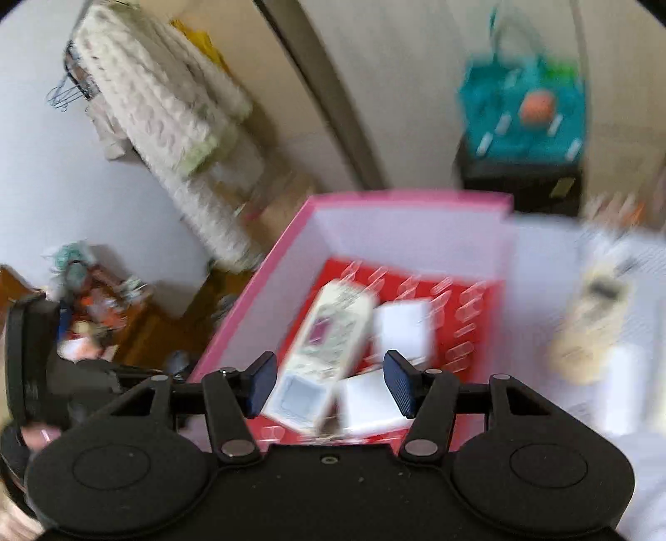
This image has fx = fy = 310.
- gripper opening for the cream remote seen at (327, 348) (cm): 6
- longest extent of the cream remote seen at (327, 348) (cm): 15
